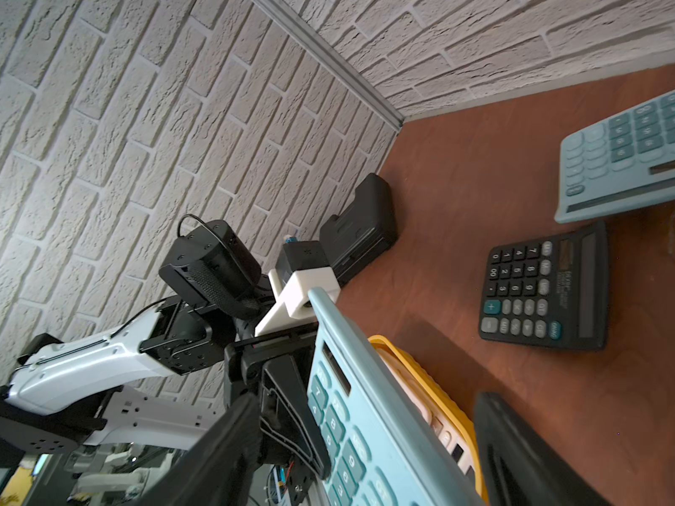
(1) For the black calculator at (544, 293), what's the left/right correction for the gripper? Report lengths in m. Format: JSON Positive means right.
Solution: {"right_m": 0.186}
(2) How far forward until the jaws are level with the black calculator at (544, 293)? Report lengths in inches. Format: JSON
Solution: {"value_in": 7.6}
